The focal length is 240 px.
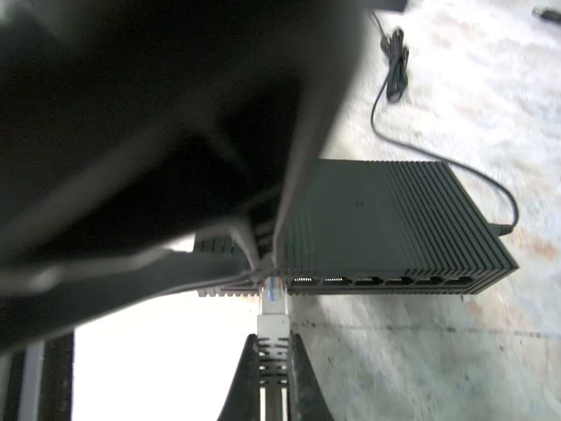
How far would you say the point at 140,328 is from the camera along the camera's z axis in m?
0.132

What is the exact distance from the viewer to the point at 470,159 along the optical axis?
0.594ft

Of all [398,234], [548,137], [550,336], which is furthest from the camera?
[548,137]

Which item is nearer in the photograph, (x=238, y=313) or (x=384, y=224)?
(x=384, y=224)

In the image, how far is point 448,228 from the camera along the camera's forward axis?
11.4 centimetres

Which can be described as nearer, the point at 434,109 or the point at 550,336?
the point at 550,336

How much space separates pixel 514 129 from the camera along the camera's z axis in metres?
0.194

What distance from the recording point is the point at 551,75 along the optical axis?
0.724ft

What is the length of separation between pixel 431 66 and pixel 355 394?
0.261 meters

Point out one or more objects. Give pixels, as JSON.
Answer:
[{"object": "translucent grey cable plug", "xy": [273, 306]}]

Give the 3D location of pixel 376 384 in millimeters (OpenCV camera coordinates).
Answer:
(48, 82, 123)

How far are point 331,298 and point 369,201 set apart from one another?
0.057 metres

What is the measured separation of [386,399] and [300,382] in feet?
0.265

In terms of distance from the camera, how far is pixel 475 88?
0.703 feet

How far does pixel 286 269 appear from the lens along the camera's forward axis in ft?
0.311

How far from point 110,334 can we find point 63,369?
27 millimetres

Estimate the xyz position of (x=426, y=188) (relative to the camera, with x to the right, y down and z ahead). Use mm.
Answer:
(77, -11, 128)

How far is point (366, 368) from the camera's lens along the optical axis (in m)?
0.125
